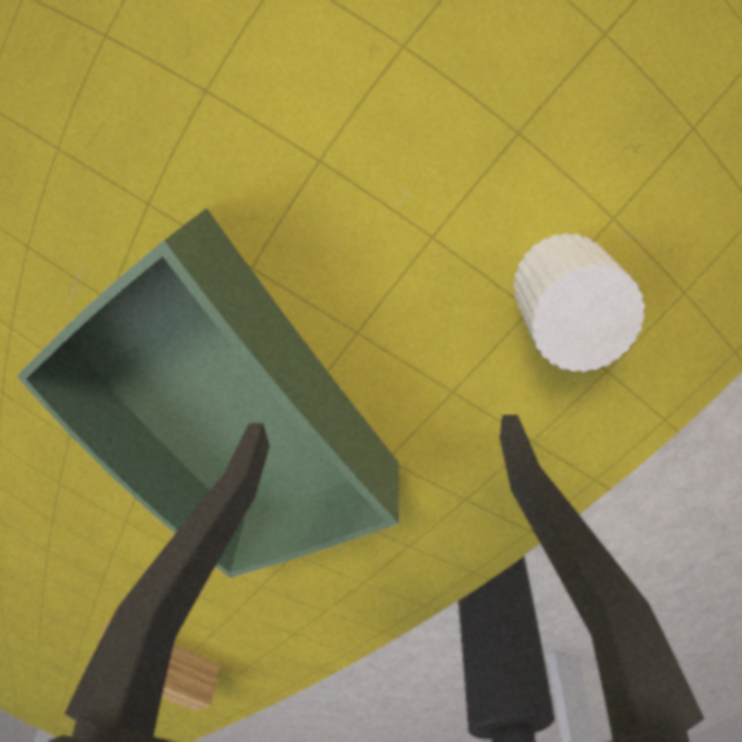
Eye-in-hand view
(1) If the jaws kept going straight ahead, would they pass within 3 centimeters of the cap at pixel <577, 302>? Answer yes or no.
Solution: no
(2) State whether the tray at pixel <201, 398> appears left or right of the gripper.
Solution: left
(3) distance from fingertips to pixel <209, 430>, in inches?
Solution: 4.4 inches
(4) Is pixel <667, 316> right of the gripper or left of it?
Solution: right
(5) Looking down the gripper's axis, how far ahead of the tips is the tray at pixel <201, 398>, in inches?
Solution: 2.3 inches
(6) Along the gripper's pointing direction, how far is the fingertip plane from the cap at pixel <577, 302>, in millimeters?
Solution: 31 millimeters
